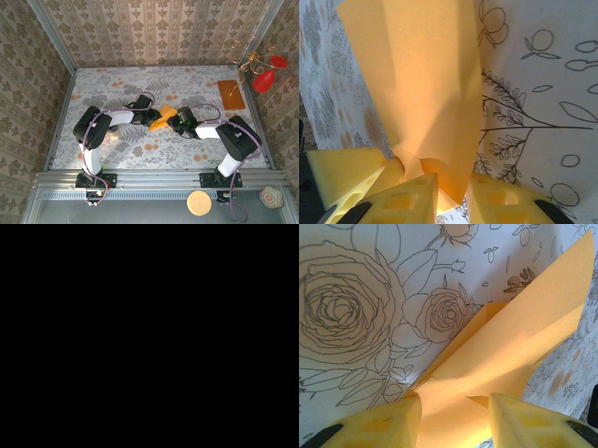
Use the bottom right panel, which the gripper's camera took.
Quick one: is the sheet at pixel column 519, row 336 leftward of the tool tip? No.
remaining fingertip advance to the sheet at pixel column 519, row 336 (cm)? Roughly 4 cm.
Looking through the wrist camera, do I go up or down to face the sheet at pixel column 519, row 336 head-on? Up.
